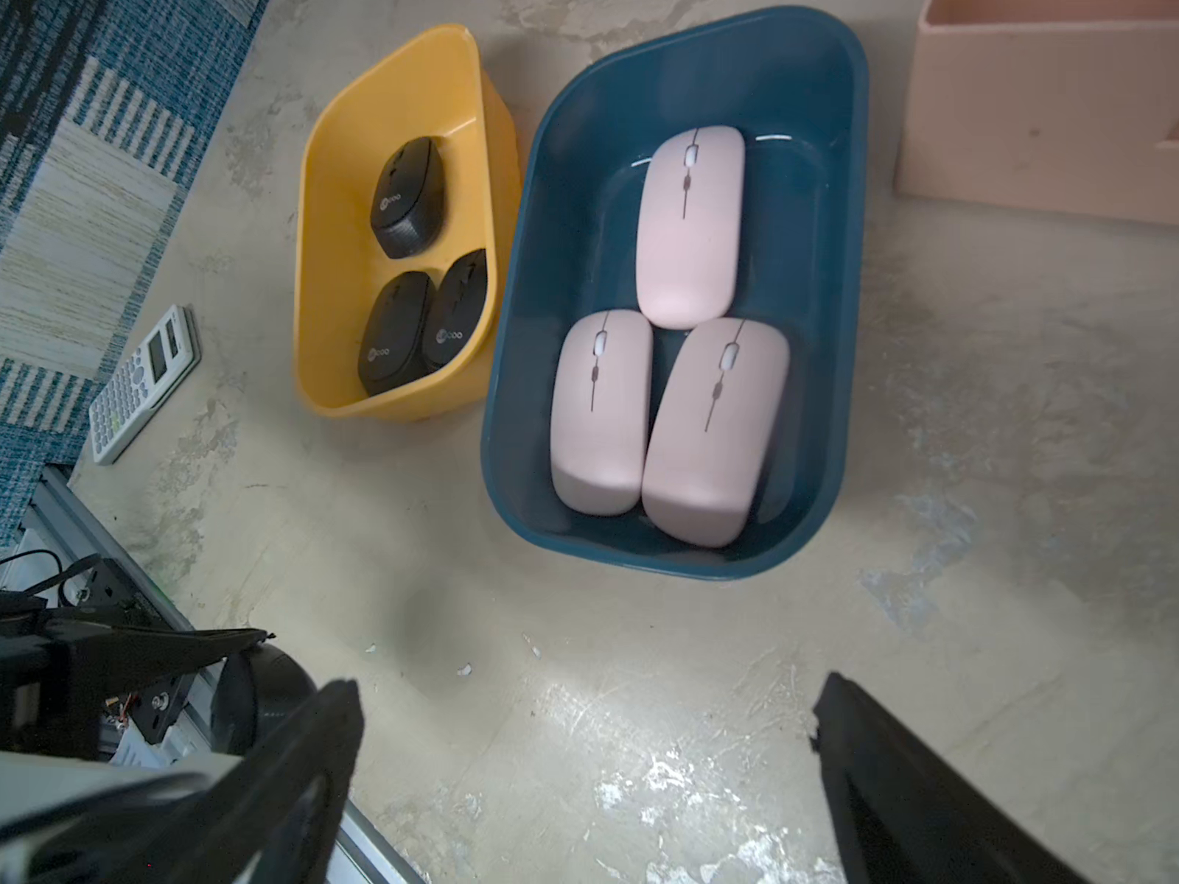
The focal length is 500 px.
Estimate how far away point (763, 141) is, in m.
0.28
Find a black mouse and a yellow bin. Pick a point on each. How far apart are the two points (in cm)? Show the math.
Black mouse: pixel (410, 194), depth ≈ 37.0 cm
Yellow bin: pixel (425, 93), depth ≈ 37.1 cm
Offset across the image ≈ 7.2 cm
Depth offset = 37.1 - 37.0 = 0.1 cm
Straight-line distance = √(offset across the image² + depth offset²) = √(7.2² + 0.1²) = 7.2 cm
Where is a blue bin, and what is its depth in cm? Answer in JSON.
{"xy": [764, 71], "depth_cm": 24.9}
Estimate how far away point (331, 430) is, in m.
0.41
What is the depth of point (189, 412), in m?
0.50
